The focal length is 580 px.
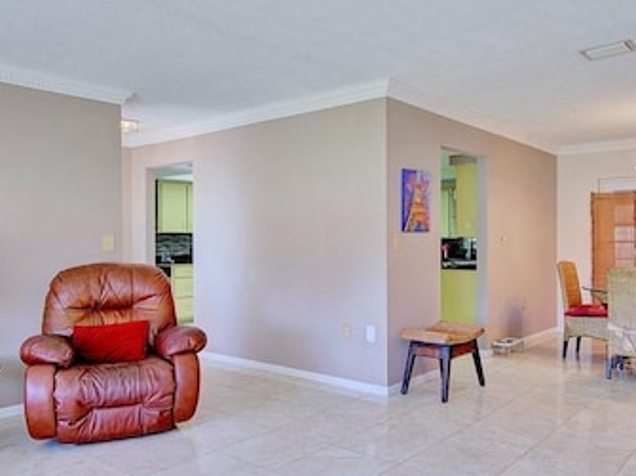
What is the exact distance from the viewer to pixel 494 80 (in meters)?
4.30

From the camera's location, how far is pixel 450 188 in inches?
299

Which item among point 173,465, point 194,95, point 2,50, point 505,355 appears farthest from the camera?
point 505,355

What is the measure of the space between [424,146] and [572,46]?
5.03ft

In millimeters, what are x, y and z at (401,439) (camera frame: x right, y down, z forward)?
(508, 1206, 3446)

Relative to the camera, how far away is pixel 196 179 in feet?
19.2

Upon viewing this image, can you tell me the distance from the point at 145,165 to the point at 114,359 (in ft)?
11.0

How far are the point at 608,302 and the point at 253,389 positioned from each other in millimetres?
3031

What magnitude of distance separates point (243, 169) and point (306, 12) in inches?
99.0

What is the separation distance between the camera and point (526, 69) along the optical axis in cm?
400

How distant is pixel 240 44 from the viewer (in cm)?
361

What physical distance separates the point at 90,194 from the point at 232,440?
223 cm

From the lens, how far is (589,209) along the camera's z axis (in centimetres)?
689

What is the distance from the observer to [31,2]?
3.04 meters

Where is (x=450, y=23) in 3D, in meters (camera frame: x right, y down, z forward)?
(0.75, -1.20, 3.21)

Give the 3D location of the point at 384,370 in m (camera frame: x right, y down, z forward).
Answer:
(0.52, 1.02, 4.41)

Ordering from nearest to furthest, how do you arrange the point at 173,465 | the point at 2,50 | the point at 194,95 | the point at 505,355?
the point at 173,465 < the point at 2,50 < the point at 194,95 < the point at 505,355

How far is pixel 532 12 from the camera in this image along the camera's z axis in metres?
3.02

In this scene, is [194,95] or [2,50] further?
[194,95]

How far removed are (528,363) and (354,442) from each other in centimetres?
267

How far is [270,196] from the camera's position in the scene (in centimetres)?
522

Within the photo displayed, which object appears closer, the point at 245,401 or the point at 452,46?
the point at 452,46

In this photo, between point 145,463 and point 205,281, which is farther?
point 205,281
